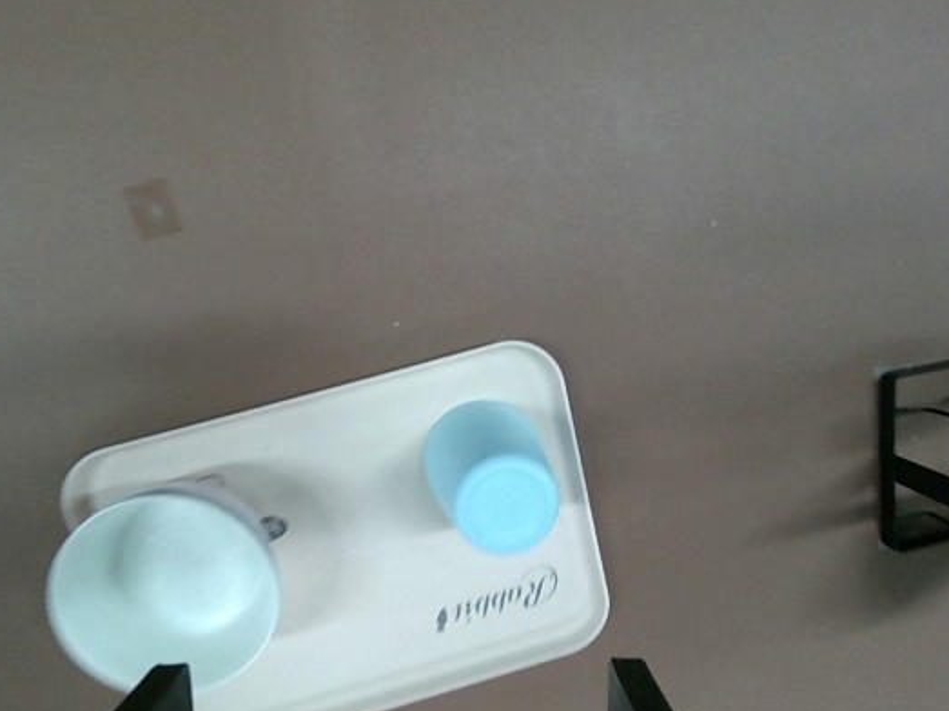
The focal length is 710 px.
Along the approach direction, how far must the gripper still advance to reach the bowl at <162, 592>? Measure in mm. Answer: 250 mm.
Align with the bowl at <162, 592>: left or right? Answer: Left.
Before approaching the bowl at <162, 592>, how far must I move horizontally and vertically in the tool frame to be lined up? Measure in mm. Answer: Left 162 mm and down 70 mm.
